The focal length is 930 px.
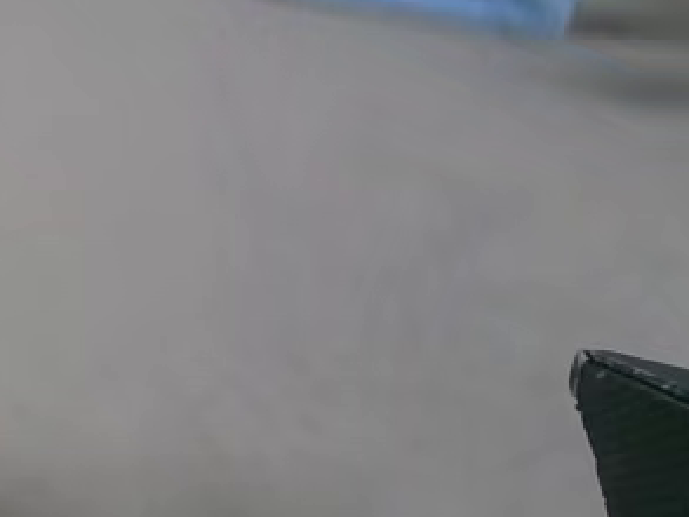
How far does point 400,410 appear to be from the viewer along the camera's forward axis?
0.202 meters

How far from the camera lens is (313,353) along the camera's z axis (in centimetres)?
21.3

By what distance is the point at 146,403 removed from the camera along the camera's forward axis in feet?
0.623

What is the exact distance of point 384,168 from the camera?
11.12 inches

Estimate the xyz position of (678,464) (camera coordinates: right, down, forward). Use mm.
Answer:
(29, 18, 87)

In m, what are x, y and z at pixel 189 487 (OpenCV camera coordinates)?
(-0.029, 0.044, 0.173)

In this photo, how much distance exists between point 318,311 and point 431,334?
27 millimetres

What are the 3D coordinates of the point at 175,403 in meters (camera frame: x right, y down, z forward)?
(-0.036, 0.030, 0.192)

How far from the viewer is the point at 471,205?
0.275m

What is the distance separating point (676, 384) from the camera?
0.091 m

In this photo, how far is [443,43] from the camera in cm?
35.3

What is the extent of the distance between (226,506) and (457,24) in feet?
0.811

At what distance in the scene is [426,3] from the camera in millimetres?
376

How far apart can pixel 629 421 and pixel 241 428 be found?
0.350 ft

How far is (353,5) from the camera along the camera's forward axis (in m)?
0.368

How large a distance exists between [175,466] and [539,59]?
0.773 feet
